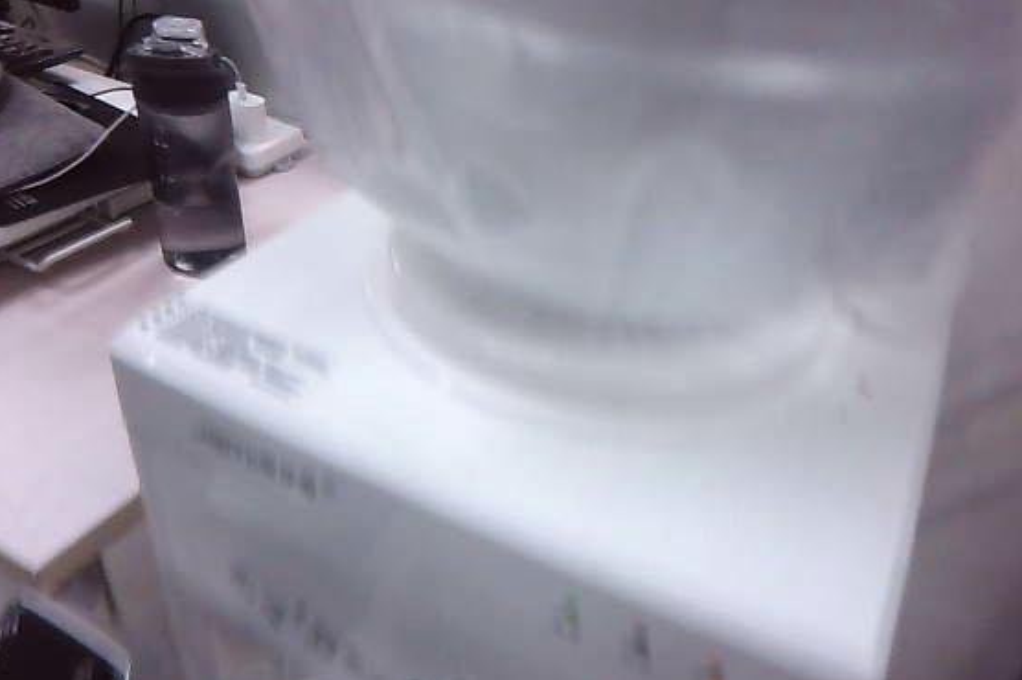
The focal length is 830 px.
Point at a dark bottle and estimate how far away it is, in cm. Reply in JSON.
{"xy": [177, 72], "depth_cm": 62.3}
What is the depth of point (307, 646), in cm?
36.4
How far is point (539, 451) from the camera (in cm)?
29.7
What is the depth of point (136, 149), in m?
0.757
